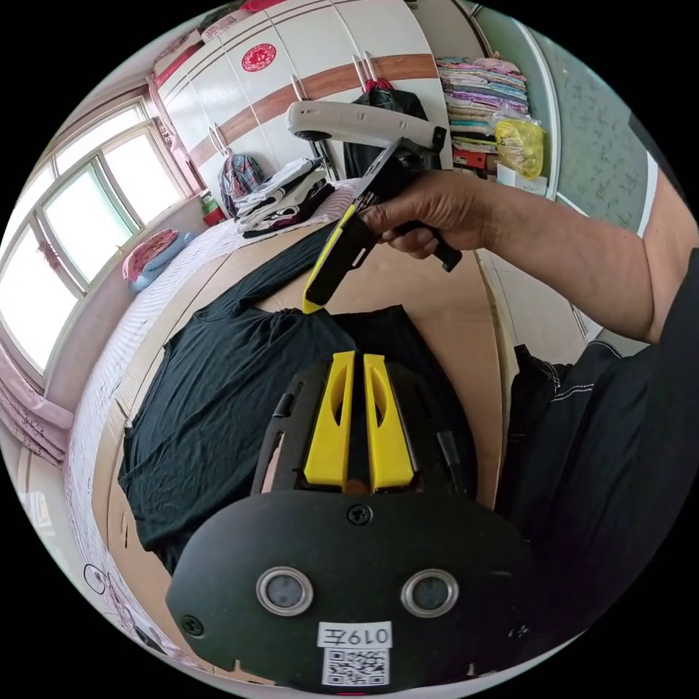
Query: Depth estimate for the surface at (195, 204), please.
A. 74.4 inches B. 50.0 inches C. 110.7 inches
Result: A
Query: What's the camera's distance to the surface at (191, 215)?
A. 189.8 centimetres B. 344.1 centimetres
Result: A
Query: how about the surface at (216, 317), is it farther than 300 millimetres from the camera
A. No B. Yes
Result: B
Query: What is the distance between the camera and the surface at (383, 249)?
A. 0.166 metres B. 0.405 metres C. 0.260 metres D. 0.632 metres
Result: B
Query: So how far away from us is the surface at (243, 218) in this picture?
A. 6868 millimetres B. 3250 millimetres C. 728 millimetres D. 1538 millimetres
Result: C
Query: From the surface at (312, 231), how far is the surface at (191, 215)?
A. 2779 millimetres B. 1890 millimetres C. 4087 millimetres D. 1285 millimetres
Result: A
